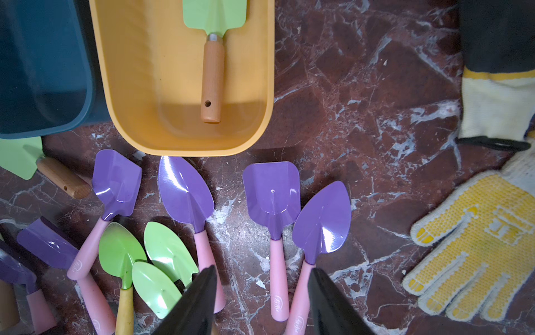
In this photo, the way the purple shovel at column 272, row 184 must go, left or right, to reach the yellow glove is right.
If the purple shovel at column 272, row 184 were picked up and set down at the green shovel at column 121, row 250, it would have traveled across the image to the left.
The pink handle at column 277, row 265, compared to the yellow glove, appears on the left side in the image.
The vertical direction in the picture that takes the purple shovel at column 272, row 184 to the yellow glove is down.
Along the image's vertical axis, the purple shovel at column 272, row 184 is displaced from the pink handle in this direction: up.
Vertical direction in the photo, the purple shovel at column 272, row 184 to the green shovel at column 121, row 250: down.
